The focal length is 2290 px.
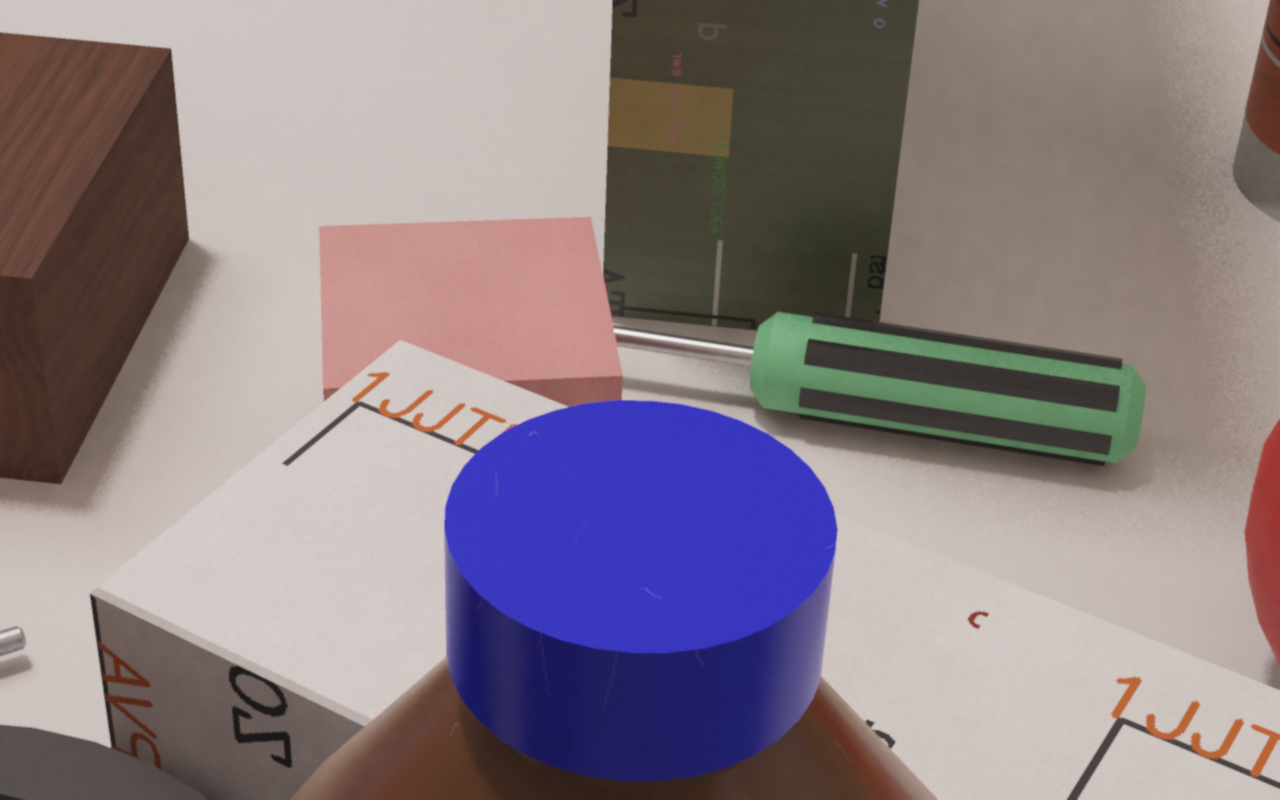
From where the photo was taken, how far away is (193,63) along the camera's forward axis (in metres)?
0.538

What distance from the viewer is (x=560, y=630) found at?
0.164m

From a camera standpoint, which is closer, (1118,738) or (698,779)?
(698,779)

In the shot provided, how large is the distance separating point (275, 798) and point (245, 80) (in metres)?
0.278

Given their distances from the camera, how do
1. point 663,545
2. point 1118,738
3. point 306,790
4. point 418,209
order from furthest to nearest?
point 418,209, point 1118,738, point 306,790, point 663,545

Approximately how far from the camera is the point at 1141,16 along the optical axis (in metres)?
0.576

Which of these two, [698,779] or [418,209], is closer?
[698,779]

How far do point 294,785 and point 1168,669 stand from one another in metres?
0.109

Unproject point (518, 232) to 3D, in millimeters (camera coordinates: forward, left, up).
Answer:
(397, 21, 29)

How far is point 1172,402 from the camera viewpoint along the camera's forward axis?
0.445m

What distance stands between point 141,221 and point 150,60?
1.26 inches

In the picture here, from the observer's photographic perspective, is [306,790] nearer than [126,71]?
Yes

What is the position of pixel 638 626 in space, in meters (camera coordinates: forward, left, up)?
(0.165, 0.000, -0.016)

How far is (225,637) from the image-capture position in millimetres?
280

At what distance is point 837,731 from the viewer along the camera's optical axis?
18.8 centimetres

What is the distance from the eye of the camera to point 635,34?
422 millimetres

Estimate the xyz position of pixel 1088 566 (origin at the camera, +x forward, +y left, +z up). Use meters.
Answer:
(0.405, -0.079, -0.029)

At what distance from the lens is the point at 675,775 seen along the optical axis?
0.559 feet

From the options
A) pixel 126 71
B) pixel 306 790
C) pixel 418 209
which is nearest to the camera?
pixel 306 790

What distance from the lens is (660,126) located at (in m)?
0.433

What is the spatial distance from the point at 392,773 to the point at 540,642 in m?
0.029

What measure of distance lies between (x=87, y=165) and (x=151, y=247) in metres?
0.039

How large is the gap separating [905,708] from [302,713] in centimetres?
7.3
